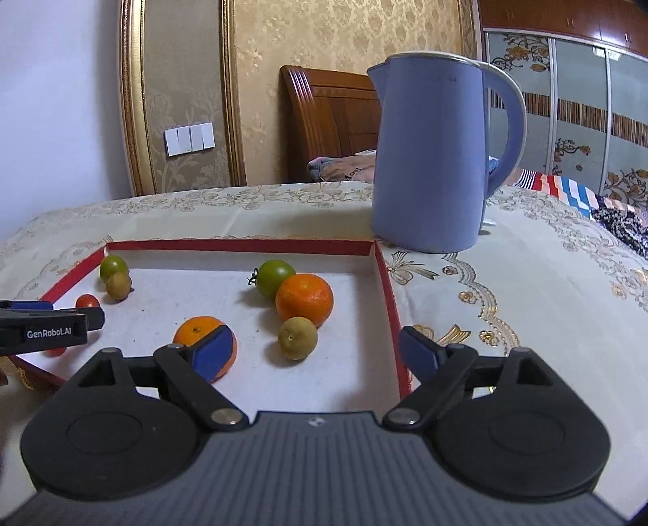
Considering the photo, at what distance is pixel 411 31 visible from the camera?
4.896 feet

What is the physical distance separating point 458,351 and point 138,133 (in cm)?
97.4

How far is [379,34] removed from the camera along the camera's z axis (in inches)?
52.53

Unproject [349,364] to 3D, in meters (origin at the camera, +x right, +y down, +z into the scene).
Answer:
(0.023, 0.072, 0.192)

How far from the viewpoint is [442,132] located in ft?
0.929

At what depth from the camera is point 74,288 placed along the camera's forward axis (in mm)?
247

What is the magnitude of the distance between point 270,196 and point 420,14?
2020 mm

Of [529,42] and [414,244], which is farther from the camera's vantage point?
[529,42]

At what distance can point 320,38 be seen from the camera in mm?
1122

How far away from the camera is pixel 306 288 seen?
8.46 inches

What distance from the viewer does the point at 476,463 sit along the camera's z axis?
3.9 cm

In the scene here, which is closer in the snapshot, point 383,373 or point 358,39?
point 383,373

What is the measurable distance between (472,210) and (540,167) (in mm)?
3261

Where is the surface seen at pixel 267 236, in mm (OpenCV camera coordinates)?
(-61, -25, 381)

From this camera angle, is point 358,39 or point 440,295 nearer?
point 440,295

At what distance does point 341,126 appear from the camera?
1.229 meters

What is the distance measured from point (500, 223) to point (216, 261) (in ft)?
1.333

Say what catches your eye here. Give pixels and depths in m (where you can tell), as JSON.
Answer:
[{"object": "blue kettle", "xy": [429, 162], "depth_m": 0.300}, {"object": "small brownish fruit", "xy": [297, 337], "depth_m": 0.188}, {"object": "orange", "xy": [194, 332]}, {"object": "green tomato", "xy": [275, 277], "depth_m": 0.242}]
